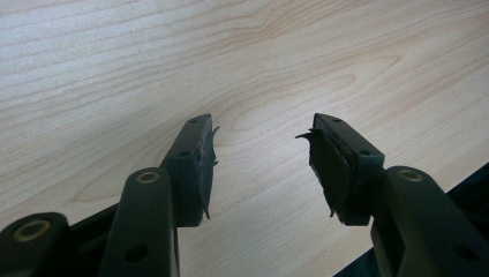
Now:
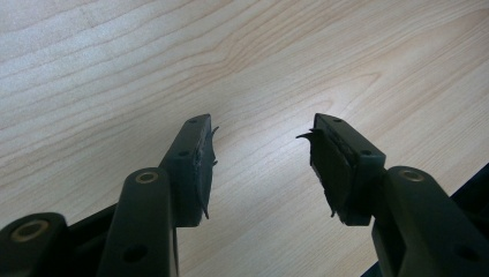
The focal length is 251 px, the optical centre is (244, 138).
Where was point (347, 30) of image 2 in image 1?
[372, 14]
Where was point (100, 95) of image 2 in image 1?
[150, 42]
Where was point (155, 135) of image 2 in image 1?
[194, 85]
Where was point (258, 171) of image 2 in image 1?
[284, 131]
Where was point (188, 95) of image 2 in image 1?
[227, 53]
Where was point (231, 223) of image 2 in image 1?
[256, 177]
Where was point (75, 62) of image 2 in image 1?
[131, 11]
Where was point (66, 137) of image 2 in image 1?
[116, 76]
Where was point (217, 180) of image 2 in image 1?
[246, 134]
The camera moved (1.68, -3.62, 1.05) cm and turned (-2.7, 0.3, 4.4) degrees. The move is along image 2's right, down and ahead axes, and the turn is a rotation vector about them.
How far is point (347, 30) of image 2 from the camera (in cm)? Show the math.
In image 1: (372, 14)
Lens distortion: small
Without the rotation = (372, 14) rotated by (2.7, -0.3, -4.4) degrees = (363, -10)
Shift in y = -10 − 30 = -40 px
Pixels from centre = -10 − 138 = -148 px
Depth = (focal length × move down − pixels from centre × move ahead) / shift = (251 × (-3.62) − (-148) × 1.05) / (-40) = (-908.62 − (-155.4)) / (-40) = -753.22 / (-40) = 18.8 cm
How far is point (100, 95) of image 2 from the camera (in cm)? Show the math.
In image 1: (150, 42)
Lens distortion: small
Without the rotation = (150, 42) rotated by (2.7, -0.3, -4.4) degrees = (139, 36)
Shift in y = 36 − 95 = -59 px
Pixels from centre = 36 − 138 = -102 px
Depth = (focal length × move down − pixels from centre × move ahead) / shift = (251 × (-3.62) − (-102) × 1.05) / (-59) = (-908.62 − (-107.1)) / (-59) = -801.52 / (-59) = 13.6 cm
